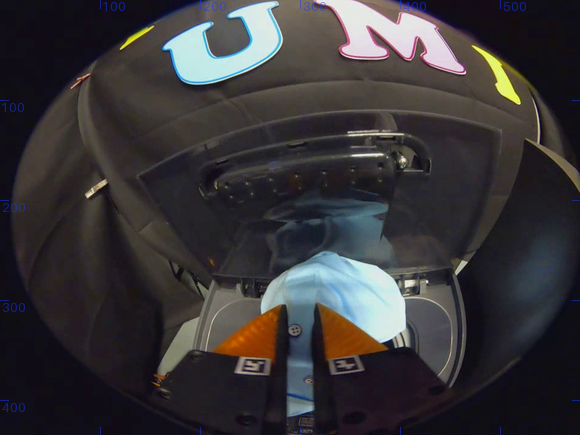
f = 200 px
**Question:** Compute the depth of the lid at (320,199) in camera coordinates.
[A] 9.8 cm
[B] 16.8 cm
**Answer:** B

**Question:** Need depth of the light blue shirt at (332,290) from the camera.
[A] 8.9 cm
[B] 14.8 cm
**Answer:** B

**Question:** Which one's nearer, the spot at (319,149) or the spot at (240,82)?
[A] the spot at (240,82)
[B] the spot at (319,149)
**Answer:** B

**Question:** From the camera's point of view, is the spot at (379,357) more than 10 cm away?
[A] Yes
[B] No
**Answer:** B

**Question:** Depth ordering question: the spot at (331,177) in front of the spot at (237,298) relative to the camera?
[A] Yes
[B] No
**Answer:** A

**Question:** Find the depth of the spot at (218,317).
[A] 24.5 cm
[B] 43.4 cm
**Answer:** A

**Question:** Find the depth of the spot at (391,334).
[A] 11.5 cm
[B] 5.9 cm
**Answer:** A

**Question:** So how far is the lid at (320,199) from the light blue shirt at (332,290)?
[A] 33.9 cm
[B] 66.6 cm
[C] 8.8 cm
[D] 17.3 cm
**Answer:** C

